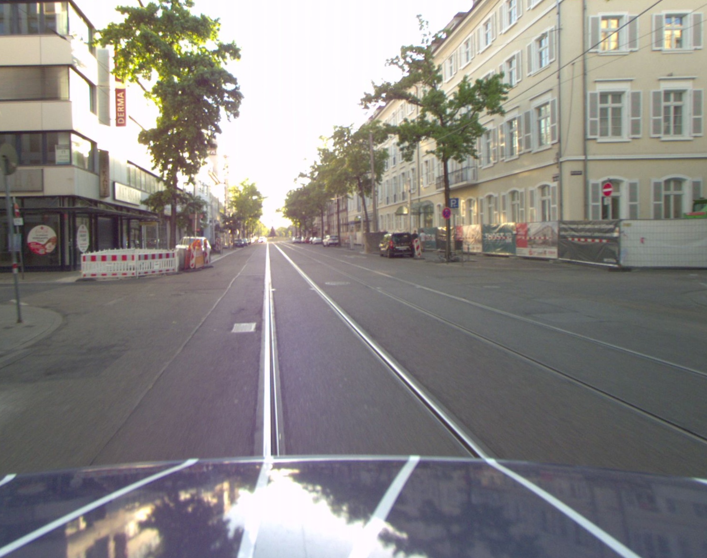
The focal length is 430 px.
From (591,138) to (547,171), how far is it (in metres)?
2.34

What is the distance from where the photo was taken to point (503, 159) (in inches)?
1068

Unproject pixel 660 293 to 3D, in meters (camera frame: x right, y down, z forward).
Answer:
(7.76, 0.27, 13.21)

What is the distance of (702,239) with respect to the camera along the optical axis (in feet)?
59.8

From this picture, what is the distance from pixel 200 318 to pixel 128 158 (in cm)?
2114

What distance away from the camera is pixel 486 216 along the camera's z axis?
97.4ft

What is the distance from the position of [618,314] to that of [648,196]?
51.6ft

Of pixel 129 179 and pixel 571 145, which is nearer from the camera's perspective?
pixel 571 145

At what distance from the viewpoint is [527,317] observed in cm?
947

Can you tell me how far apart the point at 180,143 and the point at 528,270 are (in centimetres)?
1649

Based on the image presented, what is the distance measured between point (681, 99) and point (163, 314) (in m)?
25.4

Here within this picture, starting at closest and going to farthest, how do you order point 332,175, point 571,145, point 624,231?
point 624,231 < point 571,145 < point 332,175

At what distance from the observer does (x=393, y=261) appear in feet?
86.4

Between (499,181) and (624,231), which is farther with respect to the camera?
(499,181)

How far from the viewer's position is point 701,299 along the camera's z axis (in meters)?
12.2

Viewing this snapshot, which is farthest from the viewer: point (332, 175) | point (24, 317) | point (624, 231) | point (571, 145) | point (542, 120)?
point (332, 175)

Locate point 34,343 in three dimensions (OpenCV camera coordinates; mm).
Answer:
(-5571, 1151, 6680)

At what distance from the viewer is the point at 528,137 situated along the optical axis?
24494mm

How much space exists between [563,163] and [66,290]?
22.2m

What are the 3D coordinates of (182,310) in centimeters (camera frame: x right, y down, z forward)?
(-412, 75, 972)

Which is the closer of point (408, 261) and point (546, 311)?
point (546, 311)

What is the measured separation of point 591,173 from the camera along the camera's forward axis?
72.6 feet

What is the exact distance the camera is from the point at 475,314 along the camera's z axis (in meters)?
9.74
